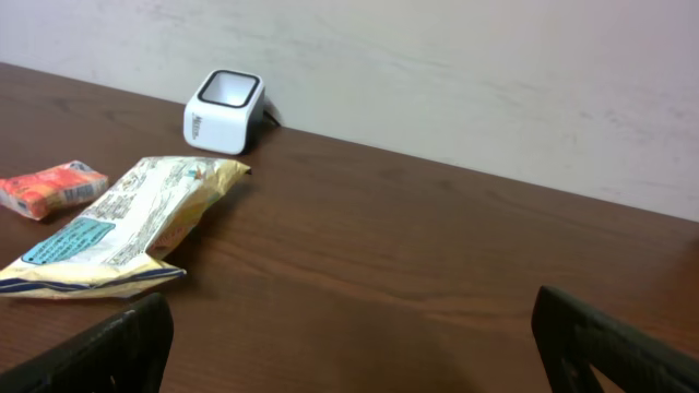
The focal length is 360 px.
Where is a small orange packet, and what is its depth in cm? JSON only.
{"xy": [49, 188], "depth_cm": 32.1}
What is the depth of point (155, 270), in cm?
24.5
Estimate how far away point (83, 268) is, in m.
0.240
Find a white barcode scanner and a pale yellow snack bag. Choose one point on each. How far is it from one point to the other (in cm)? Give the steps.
White barcode scanner: pixel (224, 111), depth: about 47.9 cm
Pale yellow snack bag: pixel (115, 223), depth: about 29.7 cm
Gap in the image plane: about 14.0 cm
Depth gap = 47.9 - 29.7 = 18.2 cm
Total distance = sqrt(gap in the image plane^2 + depth gap^2) = sqrt(14.0^2 + 18.2^2) = 23.0 cm
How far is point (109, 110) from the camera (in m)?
0.562
